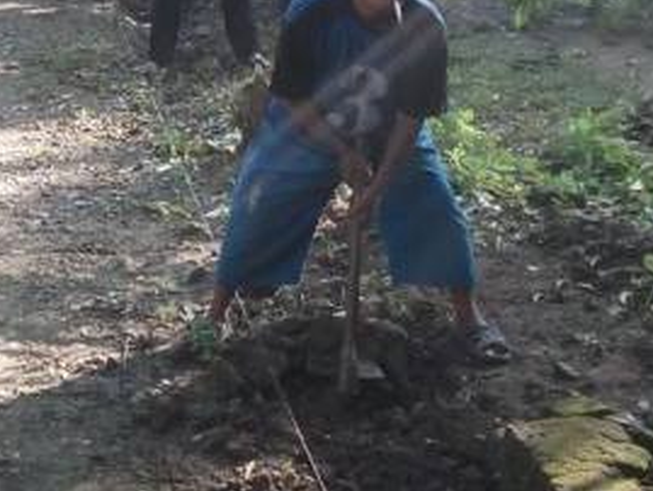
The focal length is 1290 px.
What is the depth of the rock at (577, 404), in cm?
354.9
